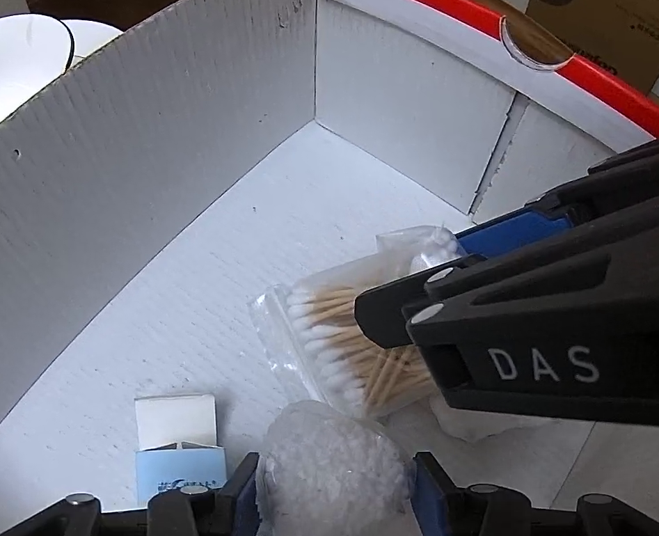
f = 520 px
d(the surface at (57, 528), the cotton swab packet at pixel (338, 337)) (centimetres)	11.0
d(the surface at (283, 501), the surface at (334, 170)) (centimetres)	17.5
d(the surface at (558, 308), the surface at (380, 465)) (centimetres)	8.5
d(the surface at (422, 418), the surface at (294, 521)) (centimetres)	8.5
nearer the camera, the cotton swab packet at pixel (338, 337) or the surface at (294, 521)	surface at (294, 521)
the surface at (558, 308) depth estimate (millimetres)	64
